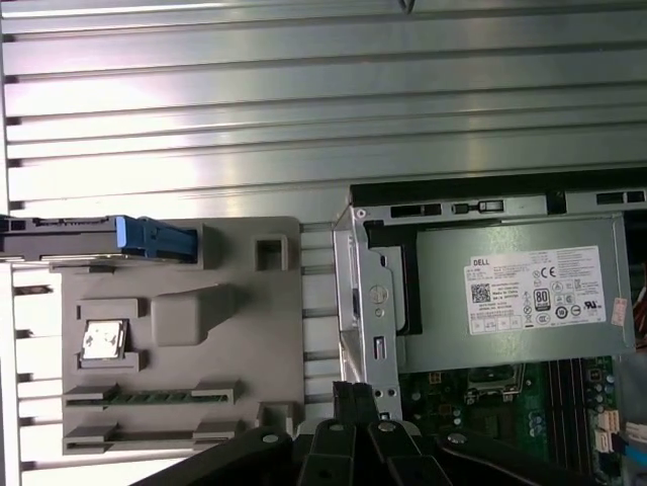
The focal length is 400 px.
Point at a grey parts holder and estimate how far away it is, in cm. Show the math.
Position in the image: (233, 311)
Edges: (63, 338), (301, 330)
Size in the image = sqrt((301 - 63)**2 + (338 - 330)**2) = 238 px
Real size ~ 21.6 cm
Depth = focal length * real size / size in the image = 400 * 21.6 / 238 = 36.3 cm
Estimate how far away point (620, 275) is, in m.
0.221
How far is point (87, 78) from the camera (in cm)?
37.6
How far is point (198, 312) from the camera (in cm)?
22.8
